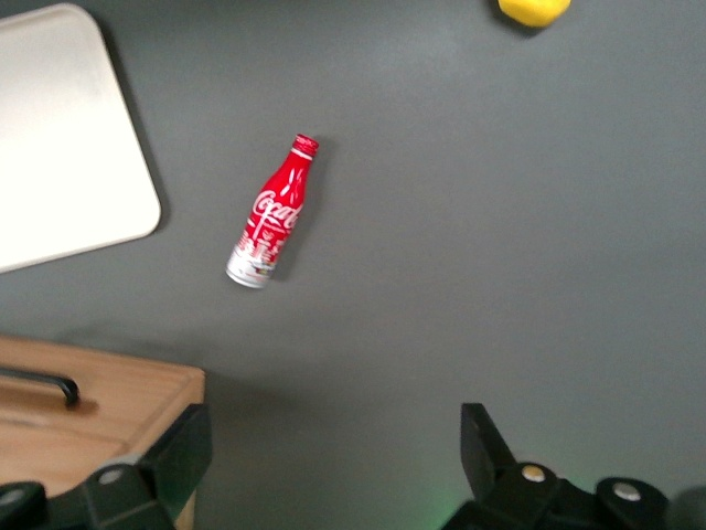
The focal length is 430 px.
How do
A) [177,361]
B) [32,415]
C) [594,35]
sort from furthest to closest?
[177,361], [594,35], [32,415]

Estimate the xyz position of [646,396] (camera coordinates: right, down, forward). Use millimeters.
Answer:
(404, 184, 589)

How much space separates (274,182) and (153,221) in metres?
0.17

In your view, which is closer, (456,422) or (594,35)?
(594,35)

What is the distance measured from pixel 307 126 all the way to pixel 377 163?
0.314 ft

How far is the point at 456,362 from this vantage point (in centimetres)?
57.8

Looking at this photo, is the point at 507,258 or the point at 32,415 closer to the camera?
the point at 32,415

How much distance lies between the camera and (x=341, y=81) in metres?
0.50

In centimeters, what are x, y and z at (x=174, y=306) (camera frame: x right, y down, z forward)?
(-24.3, 5.4, 56.3)

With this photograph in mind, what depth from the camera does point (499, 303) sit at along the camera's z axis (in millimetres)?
558

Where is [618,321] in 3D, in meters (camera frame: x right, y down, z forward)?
(0.347, 0.075, 0.563)

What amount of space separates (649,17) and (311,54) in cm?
38.7

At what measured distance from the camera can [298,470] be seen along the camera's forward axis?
24.38 inches

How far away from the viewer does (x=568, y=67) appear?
1.614ft

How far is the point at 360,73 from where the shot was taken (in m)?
0.49

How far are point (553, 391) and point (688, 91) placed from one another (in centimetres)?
40.9

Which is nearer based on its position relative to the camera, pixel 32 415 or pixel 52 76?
pixel 32 415

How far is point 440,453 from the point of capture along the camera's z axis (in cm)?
61.1

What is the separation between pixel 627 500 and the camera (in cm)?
8.5

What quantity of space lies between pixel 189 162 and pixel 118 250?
15.0 cm

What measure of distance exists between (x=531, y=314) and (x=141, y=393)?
498mm

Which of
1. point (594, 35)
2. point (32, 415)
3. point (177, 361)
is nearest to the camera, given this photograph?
point (32, 415)

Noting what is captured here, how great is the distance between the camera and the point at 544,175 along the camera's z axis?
0.52 metres
